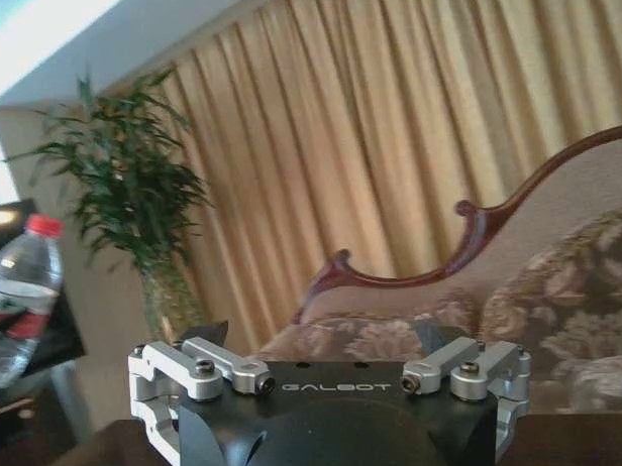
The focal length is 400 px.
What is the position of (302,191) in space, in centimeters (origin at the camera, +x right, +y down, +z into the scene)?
(-5.3, -25.7, 243.2)

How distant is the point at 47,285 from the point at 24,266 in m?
0.04

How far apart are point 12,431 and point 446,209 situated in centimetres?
251.1

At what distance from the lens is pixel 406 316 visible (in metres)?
1.53

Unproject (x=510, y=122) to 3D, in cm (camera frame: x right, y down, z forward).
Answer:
(96.7, -53.7, 192.9)

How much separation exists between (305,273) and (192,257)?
0.89 meters

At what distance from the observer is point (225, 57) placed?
2490 mm

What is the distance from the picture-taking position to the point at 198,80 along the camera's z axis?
259.8 cm

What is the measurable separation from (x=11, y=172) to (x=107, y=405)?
1570 mm

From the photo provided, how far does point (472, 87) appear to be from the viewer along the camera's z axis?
6.333ft

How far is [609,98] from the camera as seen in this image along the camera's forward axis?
5.811ft

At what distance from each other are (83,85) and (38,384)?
168.1 cm

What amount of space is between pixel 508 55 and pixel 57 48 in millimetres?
2236

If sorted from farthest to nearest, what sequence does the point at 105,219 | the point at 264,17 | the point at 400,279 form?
the point at 264,17, the point at 105,219, the point at 400,279

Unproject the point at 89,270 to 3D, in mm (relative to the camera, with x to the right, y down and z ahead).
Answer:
(-1499, 257, 2626)

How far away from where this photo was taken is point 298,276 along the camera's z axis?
8.389 ft

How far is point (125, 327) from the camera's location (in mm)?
2766

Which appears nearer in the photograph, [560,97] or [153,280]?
[560,97]

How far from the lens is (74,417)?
2444mm

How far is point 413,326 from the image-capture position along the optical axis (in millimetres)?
1475

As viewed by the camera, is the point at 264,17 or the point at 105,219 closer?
the point at 105,219

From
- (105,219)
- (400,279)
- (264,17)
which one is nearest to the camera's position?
(400,279)

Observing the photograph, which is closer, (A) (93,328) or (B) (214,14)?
(B) (214,14)
